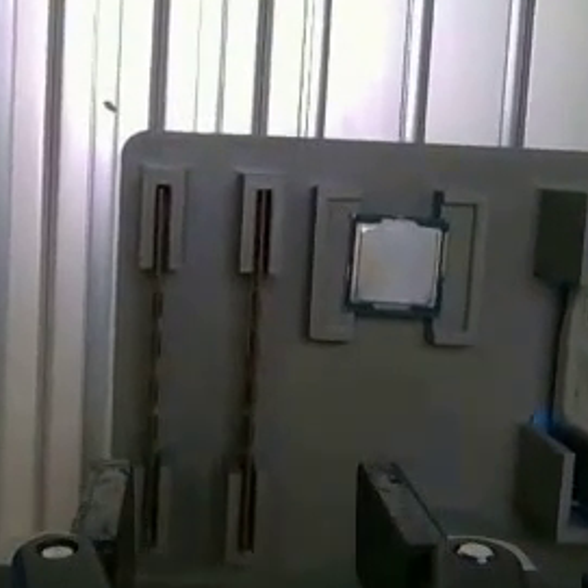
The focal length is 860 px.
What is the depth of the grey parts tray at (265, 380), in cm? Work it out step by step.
True size: about 17.0 cm
Edges: (116, 353), (552, 372)
Size in the image = sqrt((552 - 116)^2 + (372 - 353)^2) = 436 px
Depth = focal length * true size / size in the image = 860 * 17.0 / 436 = 33.5 cm
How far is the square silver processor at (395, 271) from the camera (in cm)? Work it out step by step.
True size: about 3.6 cm
Edges: (393, 314), (399, 218)
Size in the image = sqrt((399 - 393)^2 + (314 - 218)^2) = 96 px
Depth = focal length * true size / size in the image = 860 * 3.6 / 96 = 32.2 cm
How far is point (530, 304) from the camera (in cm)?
33.1
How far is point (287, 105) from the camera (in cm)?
33.0
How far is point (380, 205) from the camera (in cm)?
32.3
